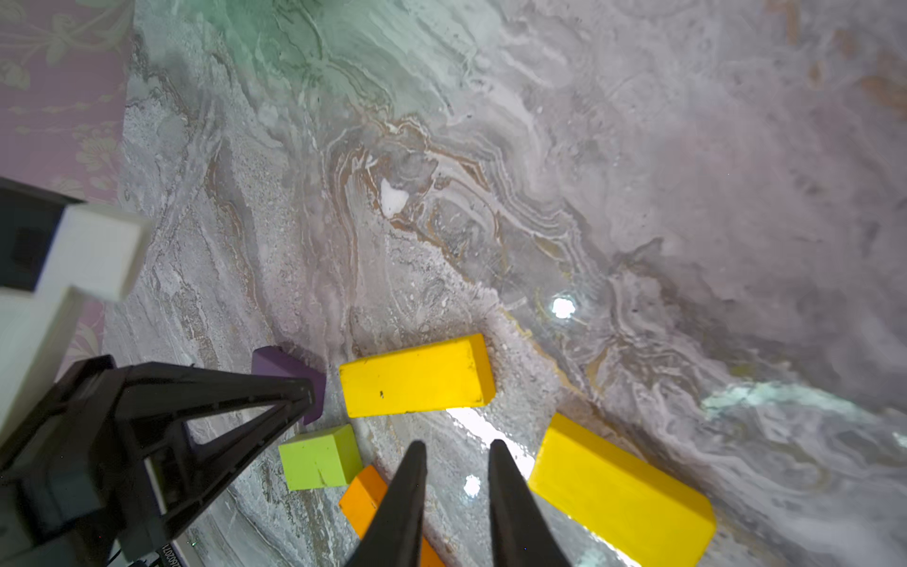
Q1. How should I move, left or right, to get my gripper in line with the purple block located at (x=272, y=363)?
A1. left

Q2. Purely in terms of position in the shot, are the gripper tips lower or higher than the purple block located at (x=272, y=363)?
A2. lower

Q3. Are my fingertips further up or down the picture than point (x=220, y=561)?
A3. up

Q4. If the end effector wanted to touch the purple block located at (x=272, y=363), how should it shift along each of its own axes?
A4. 12.7 cm to the left / 6.0 cm down / 10.9 cm forward

